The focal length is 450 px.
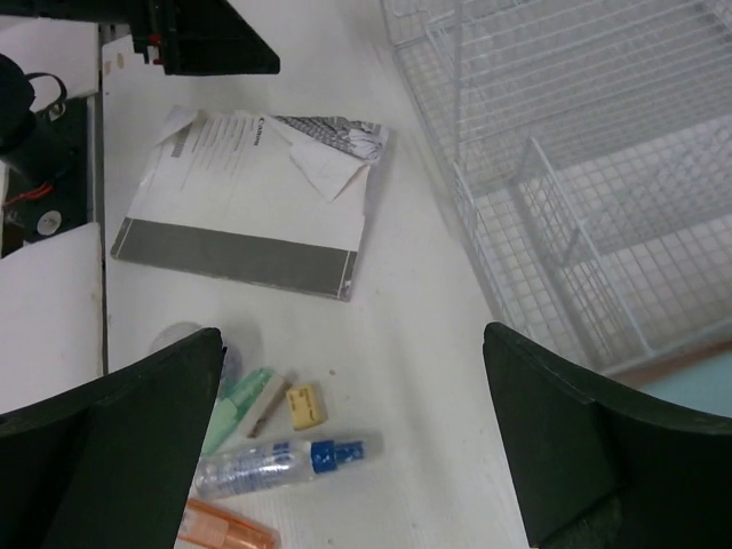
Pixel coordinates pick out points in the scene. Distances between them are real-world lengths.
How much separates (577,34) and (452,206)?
0.237m

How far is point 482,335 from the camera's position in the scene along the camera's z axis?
0.367m

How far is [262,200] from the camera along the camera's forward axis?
1.477ft

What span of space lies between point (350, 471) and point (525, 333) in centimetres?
17.5

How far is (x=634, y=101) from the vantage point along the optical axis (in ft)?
1.386

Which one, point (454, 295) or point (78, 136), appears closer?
point (454, 295)

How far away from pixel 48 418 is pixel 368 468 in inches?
11.76

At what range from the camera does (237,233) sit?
446 mm

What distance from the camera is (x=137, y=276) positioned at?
0.453m

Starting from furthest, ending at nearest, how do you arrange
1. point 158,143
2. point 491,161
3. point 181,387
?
point 158,143
point 491,161
point 181,387

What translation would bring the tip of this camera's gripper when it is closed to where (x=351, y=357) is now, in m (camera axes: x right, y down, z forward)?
(-0.009, 0.048, 0.231)

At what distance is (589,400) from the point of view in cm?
8.3

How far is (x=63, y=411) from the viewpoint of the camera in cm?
8.1

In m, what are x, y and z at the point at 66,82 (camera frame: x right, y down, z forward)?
(-0.397, -0.257, 0.588)

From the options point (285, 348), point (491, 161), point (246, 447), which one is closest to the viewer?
point (246, 447)

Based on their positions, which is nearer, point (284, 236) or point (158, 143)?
point (284, 236)

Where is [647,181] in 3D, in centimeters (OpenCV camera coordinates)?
(24.4, -8.4, 39.1)

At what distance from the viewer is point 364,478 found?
343mm

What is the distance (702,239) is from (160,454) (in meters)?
0.417

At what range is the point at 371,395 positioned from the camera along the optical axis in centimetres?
36.5

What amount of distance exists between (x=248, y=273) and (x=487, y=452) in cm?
25.7

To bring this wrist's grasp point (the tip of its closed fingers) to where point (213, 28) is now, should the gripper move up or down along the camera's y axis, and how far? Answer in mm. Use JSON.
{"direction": "up", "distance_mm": 193}

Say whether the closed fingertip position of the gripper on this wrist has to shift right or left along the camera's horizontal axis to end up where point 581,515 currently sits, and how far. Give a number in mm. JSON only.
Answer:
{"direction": "right", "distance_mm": 45}

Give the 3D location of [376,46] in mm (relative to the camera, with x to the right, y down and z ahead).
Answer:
(10, -263, 511)

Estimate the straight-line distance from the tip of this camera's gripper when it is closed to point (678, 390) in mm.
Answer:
150

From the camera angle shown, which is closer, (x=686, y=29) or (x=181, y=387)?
(x=181, y=387)

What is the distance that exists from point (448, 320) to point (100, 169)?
0.438 metres
